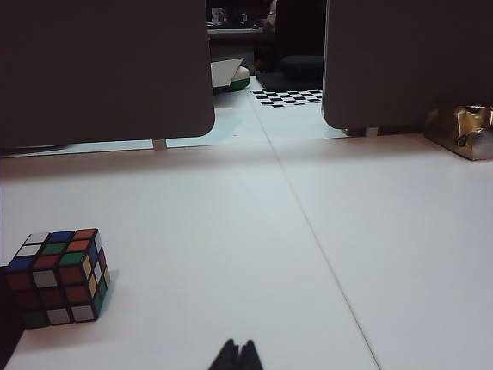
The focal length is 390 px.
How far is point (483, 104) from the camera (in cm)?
70.1
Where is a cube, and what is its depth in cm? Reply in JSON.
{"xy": [58, 279], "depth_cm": 30.3}
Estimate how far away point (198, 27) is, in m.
0.609
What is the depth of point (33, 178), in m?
0.592
